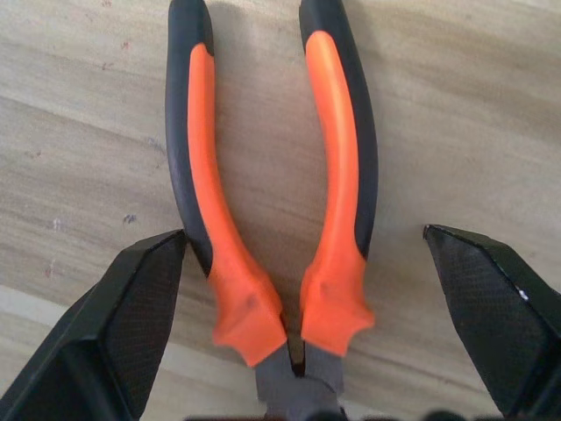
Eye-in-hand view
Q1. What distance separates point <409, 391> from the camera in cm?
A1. 10.8

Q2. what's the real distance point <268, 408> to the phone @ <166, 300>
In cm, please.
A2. Can't see any phone.

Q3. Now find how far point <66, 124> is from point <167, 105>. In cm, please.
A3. 4.0

